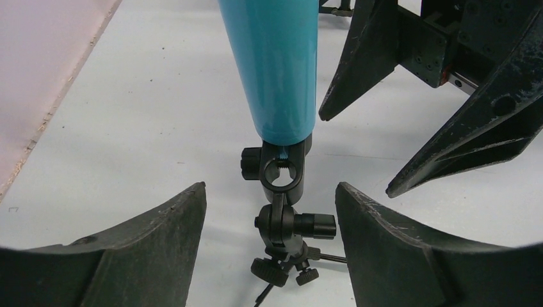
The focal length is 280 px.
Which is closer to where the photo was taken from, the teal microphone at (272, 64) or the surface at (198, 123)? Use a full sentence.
Of the teal microphone at (272, 64) and the surface at (198, 123), the one in front from the camera's view is the teal microphone at (272, 64).
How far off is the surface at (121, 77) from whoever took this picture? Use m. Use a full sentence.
Along the camera's viewing axis, the surface at (121, 77) is 0.438m out.
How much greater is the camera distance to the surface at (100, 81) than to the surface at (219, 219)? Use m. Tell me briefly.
Depth-wise, the surface at (100, 81) exceeds the surface at (219, 219) by 0.119m.
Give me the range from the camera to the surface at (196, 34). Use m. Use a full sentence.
The camera's distance to the surface at (196, 34) comes out to 0.457m.
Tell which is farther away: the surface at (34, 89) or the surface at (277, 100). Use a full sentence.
Of the surface at (34, 89) and the surface at (277, 100), the more distant from the viewpoint is the surface at (34, 89).
